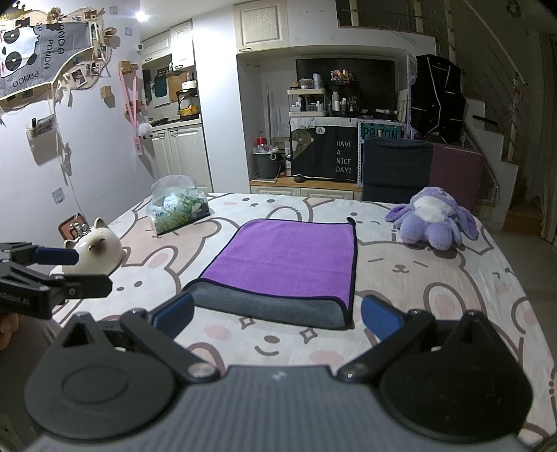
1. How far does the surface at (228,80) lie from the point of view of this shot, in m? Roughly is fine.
Roughly 1.99 meters.
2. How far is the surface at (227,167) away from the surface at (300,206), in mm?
Just about 1898 millimeters.
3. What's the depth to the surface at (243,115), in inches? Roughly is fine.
That's 86 inches.
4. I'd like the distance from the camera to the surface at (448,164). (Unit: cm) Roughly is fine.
159 centimeters, roughly.
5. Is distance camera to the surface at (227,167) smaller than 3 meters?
Yes
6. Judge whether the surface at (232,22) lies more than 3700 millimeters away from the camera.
No
